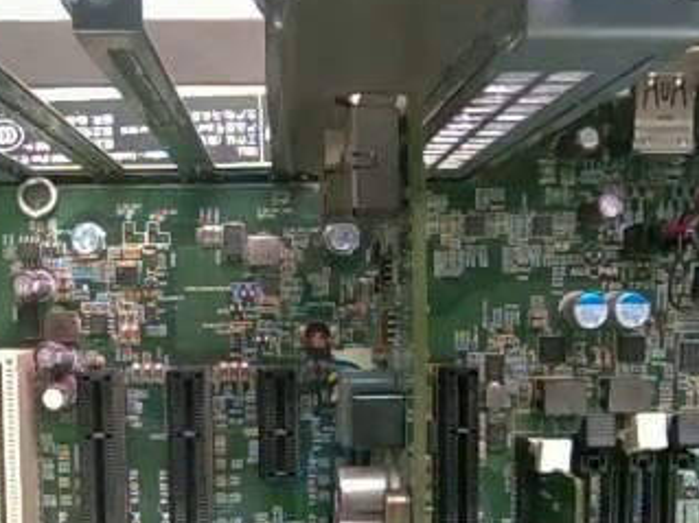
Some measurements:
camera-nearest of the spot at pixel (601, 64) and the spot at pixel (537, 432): the spot at pixel (601, 64)
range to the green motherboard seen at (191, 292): 198 mm
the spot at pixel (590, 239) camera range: 206 mm
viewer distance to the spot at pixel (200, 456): 193 mm
